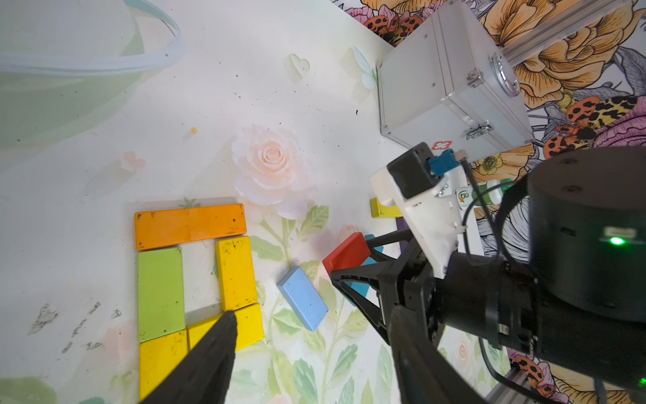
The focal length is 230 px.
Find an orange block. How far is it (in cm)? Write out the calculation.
Position in the image: (189, 226)
Edge pixels: (187, 208), (192, 241)
Size in pixels = sqrt((192 - 187)^2 + (241 - 208)^2) = 33 px
Real size: about 2.8 cm
Distance from the camera = focal length * real size / size in pixels = 230 * 2.8 / 33 = 19.5 cm
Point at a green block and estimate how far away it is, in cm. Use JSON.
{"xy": [160, 293], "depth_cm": 17.6}
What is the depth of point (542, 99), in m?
0.55
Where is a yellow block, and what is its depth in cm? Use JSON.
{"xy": [236, 273], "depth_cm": 21.0}
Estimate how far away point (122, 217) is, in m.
0.18
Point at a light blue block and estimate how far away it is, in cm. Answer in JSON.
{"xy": [301, 297], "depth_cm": 24.0}
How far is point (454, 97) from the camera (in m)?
0.34
